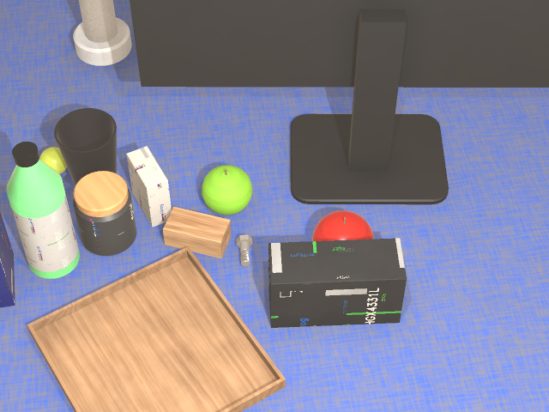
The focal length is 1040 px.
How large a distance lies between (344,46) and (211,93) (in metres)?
0.32

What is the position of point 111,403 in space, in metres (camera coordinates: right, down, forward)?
(-0.195, 0.235, 1.237)

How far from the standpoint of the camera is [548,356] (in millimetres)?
1282

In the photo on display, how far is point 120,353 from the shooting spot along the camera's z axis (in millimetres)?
1282

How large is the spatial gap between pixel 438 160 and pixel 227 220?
0.33 m

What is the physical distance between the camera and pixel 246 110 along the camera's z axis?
5.113 ft

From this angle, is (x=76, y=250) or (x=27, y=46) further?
(x=27, y=46)

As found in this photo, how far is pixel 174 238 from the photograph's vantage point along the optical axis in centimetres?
137.5

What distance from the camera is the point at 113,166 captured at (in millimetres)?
1422

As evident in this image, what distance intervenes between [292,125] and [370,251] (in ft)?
1.06

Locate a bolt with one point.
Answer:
[244, 247]

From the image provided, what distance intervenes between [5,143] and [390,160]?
55.9cm

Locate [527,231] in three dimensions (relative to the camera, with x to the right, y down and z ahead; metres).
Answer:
(0.342, 0.034, 1.409)

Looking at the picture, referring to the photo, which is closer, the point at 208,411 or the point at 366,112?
the point at 208,411

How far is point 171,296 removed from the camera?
1.34 meters

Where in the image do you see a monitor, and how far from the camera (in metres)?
(350, 57), 1.339 metres

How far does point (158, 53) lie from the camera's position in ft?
4.38

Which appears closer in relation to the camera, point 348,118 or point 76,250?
point 76,250

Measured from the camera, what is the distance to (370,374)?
4.153 feet
